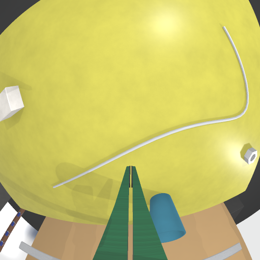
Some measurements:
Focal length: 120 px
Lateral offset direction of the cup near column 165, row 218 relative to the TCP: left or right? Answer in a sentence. The cup near column 165, row 218 is positioned to the gripper's right.
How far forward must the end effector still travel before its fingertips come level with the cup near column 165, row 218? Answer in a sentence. The along-axis distance from the fingertips to the cup near column 165, row 218 works out to 1.1 centimeters.
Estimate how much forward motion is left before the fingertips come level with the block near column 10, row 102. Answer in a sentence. Measured along the approach axis, the fingertips are short of the block near column 10, row 102 by 7.1 centimeters.
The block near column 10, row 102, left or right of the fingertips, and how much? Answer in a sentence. Taken left-right from the claw, the block near column 10, row 102 is located 23.8 centimeters left.
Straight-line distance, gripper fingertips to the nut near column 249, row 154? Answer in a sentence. The gap between the jaw tips and the nut near column 249, row 154 is about 32.7 centimeters.
